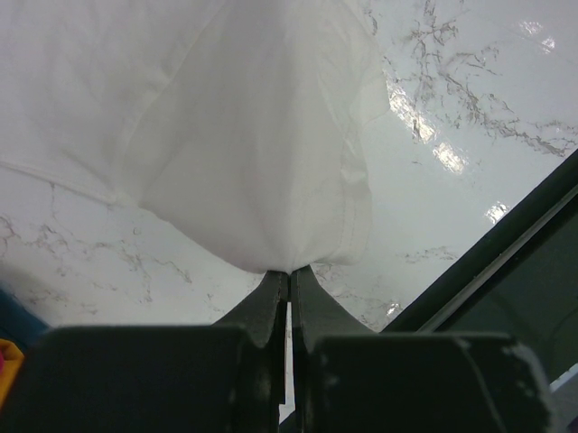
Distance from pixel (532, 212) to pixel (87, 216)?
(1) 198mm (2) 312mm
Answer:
(2)
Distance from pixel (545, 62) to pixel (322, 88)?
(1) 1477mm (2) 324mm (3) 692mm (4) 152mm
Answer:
(4)
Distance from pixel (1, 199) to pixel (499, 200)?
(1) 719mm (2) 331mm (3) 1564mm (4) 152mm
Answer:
(2)
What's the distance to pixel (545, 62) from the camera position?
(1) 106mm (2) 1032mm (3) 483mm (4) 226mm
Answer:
(4)
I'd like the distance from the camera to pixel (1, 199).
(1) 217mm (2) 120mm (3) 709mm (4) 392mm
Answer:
(1)
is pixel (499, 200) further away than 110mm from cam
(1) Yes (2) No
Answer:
(1)
